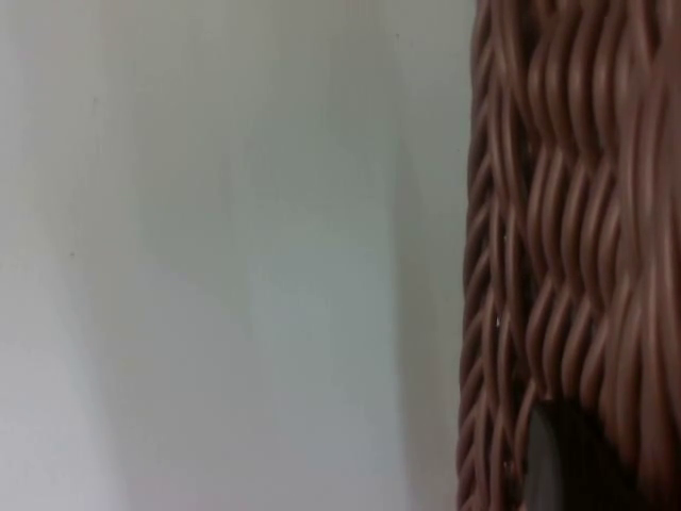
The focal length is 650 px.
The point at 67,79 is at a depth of 17.2 cm.
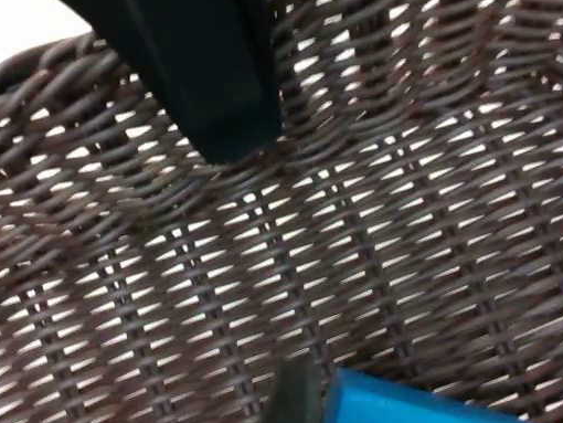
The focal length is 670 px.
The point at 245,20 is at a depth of 14.4 cm.
